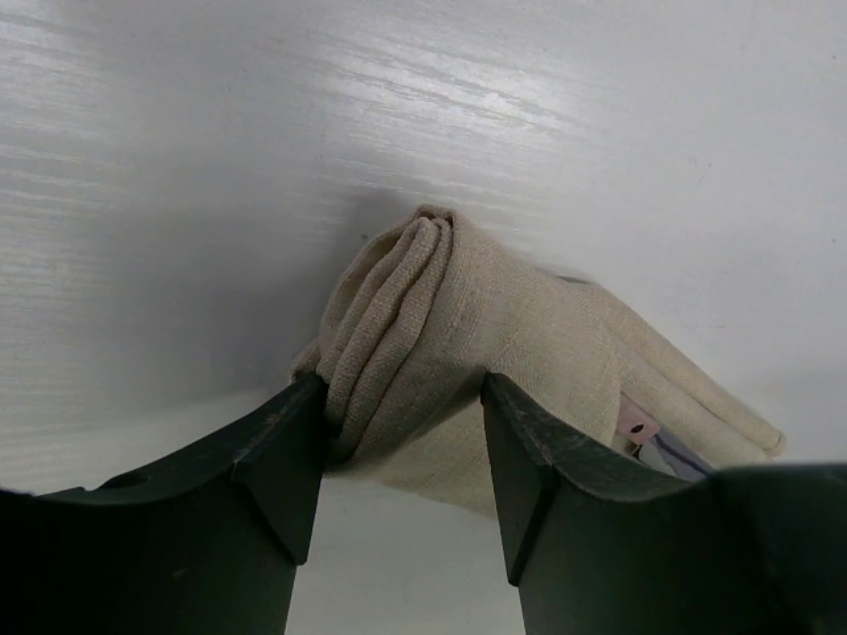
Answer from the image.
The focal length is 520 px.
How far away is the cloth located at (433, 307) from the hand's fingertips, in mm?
30 mm.
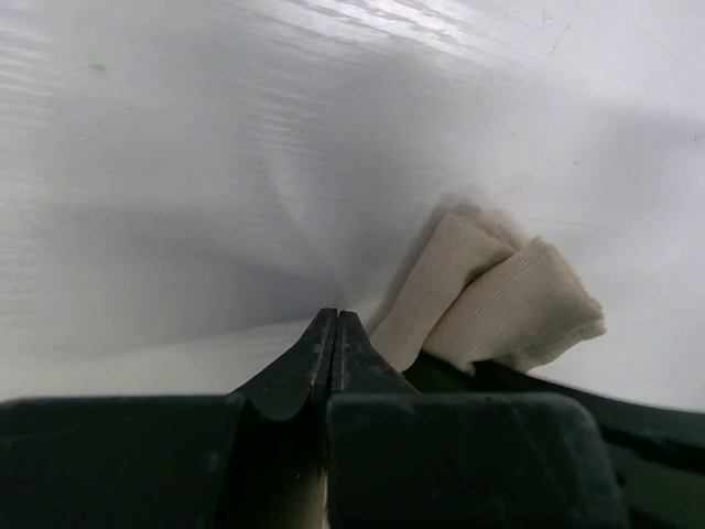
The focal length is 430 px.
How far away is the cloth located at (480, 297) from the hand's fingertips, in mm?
49 mm.
